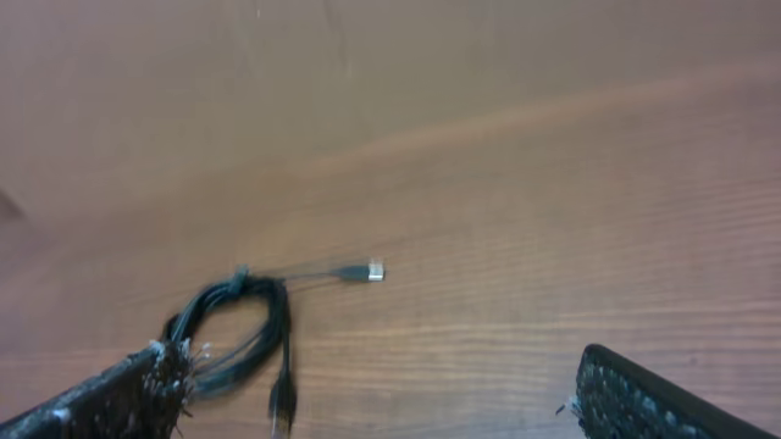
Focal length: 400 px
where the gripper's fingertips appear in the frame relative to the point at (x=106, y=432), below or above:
above
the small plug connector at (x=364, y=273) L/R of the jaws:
left
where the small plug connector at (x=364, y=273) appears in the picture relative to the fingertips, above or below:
above
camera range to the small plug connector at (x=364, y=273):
360 mm
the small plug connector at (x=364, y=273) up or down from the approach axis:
down
